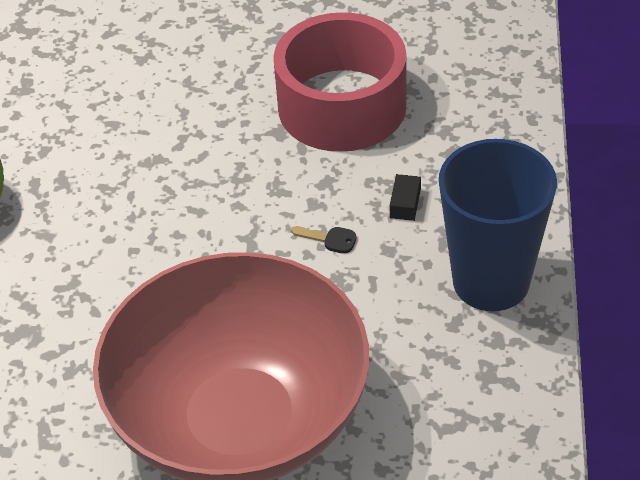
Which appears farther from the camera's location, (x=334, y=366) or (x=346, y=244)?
(x=346, y=244)

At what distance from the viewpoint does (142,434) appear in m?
0.859

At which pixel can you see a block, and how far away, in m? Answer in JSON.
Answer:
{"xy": [405, 197], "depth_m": 0.984}

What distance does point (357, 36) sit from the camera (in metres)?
1.063

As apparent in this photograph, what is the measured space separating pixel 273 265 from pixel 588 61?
152.7 cm

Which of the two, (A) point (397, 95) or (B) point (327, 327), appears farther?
(A) point (397, 95)

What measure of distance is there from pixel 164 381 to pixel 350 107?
235 mm

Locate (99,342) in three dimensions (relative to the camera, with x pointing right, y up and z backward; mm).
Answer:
(-127, -59, -859)

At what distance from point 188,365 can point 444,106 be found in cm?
28.5

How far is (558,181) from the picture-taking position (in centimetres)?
100.6

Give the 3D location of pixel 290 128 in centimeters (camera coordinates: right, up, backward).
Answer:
(-2.1, 7.8, -104.2)

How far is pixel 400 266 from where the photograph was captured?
96.2cm

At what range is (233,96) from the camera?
1.077 meters

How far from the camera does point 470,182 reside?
3.013 feet

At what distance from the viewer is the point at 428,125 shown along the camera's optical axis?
1048 millimetres

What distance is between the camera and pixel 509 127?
3.420ft

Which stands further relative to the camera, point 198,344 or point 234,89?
point 234,89

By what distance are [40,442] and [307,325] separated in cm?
17.4
